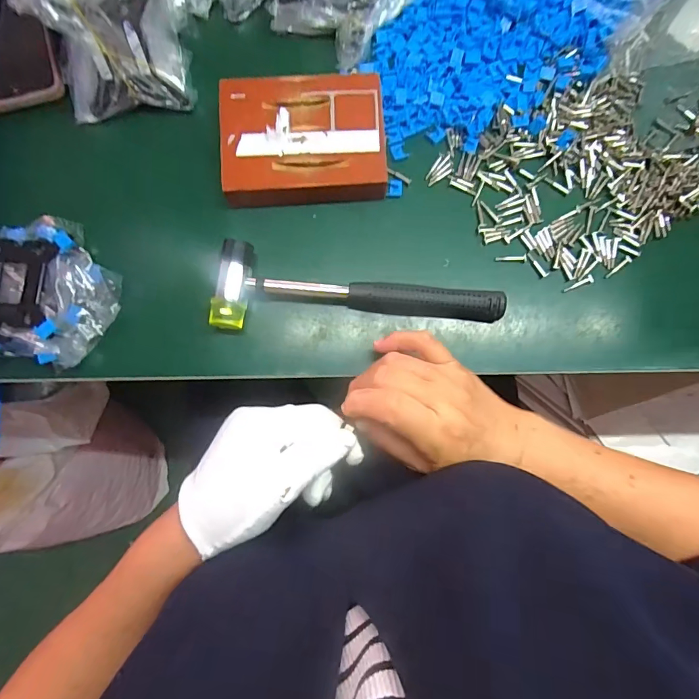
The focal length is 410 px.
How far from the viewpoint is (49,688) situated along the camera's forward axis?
262 millimetres

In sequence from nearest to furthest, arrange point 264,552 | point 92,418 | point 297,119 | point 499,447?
point 264,552 < point 499,447 < point 297,119 < point 92,418

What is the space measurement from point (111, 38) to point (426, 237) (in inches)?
12.19

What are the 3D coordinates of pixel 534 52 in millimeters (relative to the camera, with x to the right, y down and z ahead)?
(173, -277, 386)

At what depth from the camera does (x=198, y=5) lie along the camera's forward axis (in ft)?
1.268

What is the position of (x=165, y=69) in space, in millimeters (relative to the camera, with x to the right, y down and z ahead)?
(-161, -245, 362)

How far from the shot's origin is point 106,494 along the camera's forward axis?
0.884 metres

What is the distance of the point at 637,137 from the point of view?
1.242ft

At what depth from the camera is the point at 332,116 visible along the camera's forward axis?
0.353 meters

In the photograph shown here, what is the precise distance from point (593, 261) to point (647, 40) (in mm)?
225

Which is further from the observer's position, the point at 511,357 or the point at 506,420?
the point at 511,357

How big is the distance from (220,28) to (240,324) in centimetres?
29.3

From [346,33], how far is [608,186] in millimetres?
274

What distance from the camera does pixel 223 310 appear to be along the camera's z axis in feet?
1.111

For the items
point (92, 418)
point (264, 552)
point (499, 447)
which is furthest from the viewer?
point (92, 418)

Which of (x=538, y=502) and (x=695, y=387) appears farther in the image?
(x=695, y=387)

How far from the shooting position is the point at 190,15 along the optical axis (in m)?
0.389

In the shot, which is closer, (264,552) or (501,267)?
(264,552)

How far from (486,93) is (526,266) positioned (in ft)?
0.536

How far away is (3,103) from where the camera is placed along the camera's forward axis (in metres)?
0.379

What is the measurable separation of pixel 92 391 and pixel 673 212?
812 mm

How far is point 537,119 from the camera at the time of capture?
0.374m

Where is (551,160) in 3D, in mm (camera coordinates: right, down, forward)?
(183, -171, 375)
